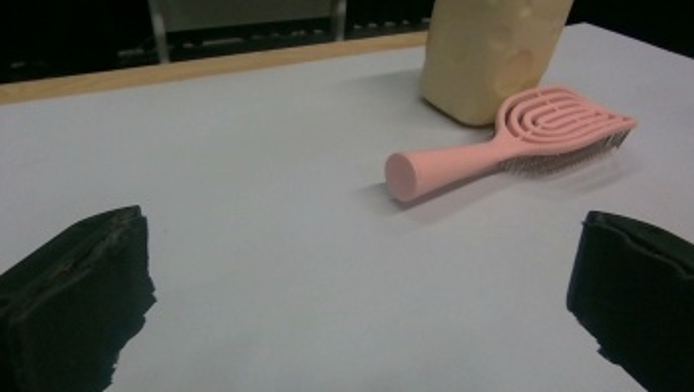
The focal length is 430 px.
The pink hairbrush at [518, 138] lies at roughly 12.7 inches from the camera.
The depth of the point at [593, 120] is 13.4 inches.
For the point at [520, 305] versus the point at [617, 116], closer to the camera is the point at [520, 305].
